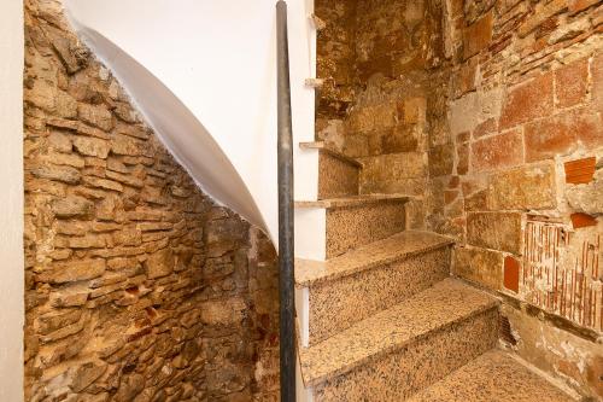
> Could you estimate how far the granite stair tread at (393, 328) is from the camera?
~1.25 m
